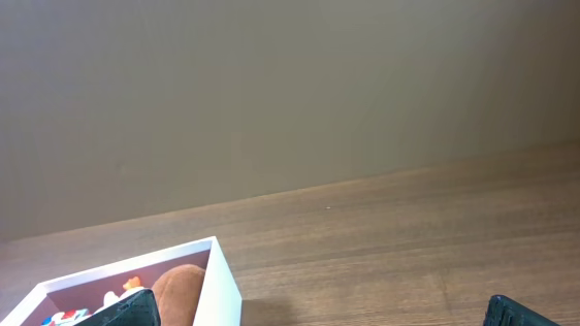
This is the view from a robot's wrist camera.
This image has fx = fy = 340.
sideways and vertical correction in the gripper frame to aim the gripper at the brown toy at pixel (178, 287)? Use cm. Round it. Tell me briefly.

Go 14 centimetres to the left and 14 centimetres down.

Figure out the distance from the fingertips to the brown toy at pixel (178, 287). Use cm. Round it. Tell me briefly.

Looks like 25 centimetres.

